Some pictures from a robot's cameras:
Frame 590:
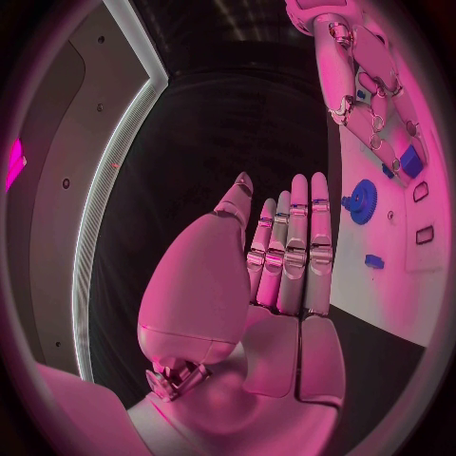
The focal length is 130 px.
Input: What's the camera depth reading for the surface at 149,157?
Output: approx. 77.5 centimeters
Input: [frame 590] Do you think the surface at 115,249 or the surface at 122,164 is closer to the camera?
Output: the surface at 115,249
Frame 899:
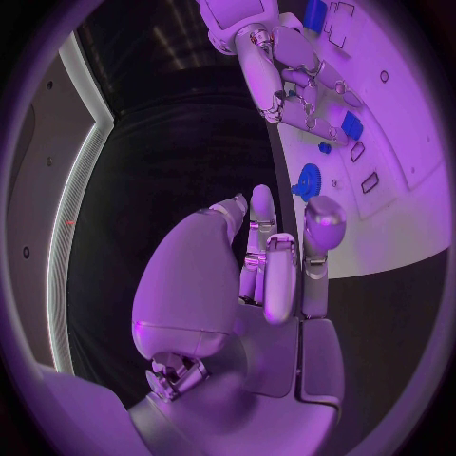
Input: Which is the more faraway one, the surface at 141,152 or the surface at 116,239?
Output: the surface at 141,152
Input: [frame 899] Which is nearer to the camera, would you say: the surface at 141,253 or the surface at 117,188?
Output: the surface at 141,253
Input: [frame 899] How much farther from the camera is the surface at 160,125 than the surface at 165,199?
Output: approx. 17.4 centimeters
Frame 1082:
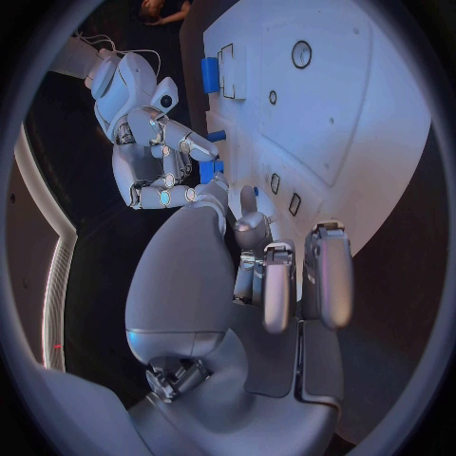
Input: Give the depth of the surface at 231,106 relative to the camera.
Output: approx. 19.8 centimeters
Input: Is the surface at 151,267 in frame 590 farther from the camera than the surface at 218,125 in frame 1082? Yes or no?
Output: yes
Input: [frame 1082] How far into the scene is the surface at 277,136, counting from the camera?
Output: approx. 12.5 centimeters
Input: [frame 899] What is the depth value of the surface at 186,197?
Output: approx. 60.2 centimeters
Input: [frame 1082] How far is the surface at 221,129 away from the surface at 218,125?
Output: approx. 2.1 centimeters
